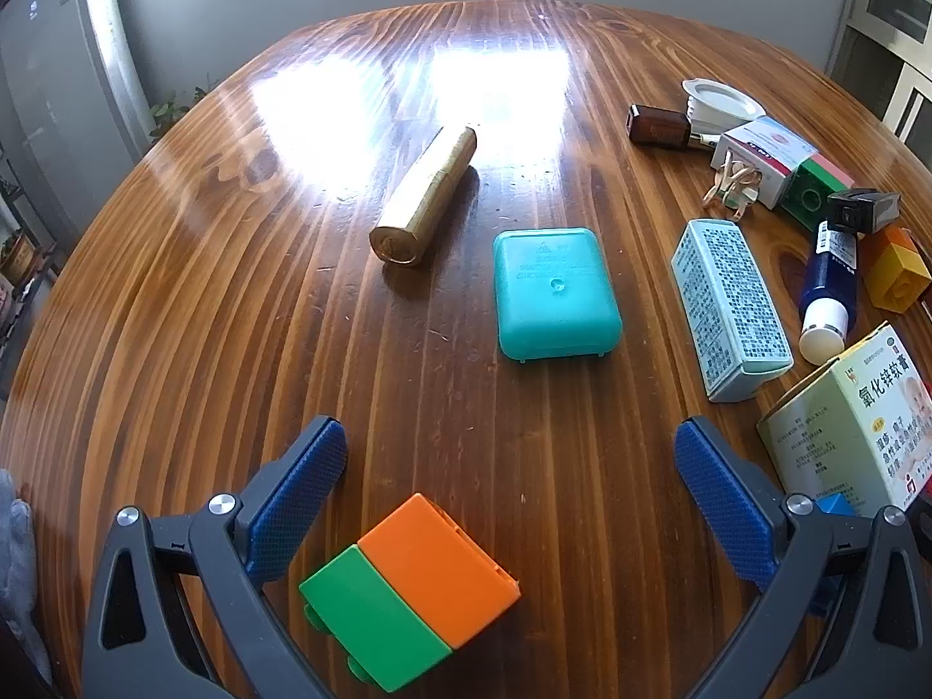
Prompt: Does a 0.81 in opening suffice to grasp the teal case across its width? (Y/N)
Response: N

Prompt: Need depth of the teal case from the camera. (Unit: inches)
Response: 4.9 in

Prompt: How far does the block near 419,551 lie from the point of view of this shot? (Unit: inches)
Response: 2.7 in

